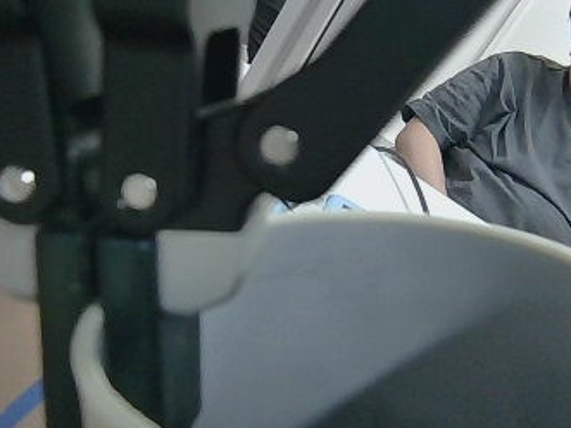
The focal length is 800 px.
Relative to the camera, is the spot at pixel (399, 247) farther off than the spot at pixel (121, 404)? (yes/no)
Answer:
yes
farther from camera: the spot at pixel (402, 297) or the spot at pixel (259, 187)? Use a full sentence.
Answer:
Seen from the camera, of the spot at pixel (402, 297) and the spot at pixel (259, 187) the further one is the spot at pixel (402, 297).
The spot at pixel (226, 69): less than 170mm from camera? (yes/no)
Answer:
yes
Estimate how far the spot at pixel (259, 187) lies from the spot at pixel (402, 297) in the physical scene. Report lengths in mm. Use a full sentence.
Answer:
The real-world distance between the spot at pixel (402, 297) and the spot at pixel (259, 187) is approximately 49mm.
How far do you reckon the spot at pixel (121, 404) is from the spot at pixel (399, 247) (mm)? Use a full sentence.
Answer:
Measured point to point, the spot at pixel (121, 404) and the spot at pixel (399, 247) are 65mm apart.
